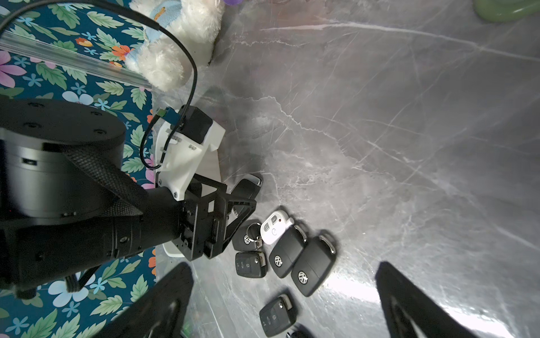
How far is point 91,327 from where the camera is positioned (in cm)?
57.3

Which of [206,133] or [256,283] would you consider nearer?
[206,133]

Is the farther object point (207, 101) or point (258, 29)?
point (207, 101)

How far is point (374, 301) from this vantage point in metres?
0.182

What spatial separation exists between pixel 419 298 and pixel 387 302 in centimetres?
2.0

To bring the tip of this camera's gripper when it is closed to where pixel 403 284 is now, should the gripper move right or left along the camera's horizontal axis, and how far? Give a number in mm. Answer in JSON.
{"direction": "right", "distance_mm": 50}

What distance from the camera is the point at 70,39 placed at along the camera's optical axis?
0.529 meters

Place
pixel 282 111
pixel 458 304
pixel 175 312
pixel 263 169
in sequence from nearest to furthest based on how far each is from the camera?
1. pixel 175 312
2. pixel 458 304
3. pixel 282 111
4. pixel 263 169

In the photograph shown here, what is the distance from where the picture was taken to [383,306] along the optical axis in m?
0.088

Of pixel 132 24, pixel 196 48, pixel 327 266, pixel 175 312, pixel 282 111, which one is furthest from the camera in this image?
pixel 132 24

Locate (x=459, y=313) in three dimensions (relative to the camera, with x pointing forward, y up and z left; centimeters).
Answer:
(14.3, -10.5, -13.9)

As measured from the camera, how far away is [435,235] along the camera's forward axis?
0.504ft

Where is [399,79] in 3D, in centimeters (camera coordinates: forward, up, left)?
(17.3, 7.3, -11.3)

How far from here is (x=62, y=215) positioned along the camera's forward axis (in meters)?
0.111

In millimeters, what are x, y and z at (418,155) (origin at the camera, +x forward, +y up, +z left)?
(162, 7, -122)

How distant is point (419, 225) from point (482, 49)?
132 mm

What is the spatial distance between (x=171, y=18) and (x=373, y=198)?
425 mm

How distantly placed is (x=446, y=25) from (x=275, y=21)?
20.6 centimetres

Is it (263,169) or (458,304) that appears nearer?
(458,304)

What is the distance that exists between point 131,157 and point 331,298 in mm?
758

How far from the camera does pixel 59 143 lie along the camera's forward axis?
3.88 inches

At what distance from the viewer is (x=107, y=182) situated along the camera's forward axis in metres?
0.116

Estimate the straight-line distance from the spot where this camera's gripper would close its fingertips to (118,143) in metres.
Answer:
0.122

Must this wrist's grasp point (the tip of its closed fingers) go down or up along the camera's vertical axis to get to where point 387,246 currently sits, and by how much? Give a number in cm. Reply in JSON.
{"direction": "down", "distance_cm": 2.0}

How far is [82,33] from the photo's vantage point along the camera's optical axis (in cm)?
51.5

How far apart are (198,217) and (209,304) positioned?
297 millimetres

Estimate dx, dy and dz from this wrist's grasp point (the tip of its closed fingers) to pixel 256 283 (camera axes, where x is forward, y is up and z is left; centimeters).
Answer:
(19.7, -11.9, 3.1)
